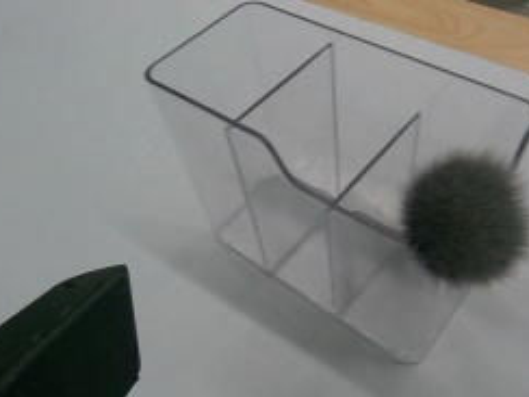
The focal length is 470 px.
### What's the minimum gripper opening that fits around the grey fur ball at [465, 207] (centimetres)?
Around 2.4 cm across.

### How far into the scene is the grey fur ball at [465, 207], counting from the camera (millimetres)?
I'd estimate 92 mm.

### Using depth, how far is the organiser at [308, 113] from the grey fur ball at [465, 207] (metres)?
Just about 0.119 m.

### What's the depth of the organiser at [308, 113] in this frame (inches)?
7.7 in, roughly.

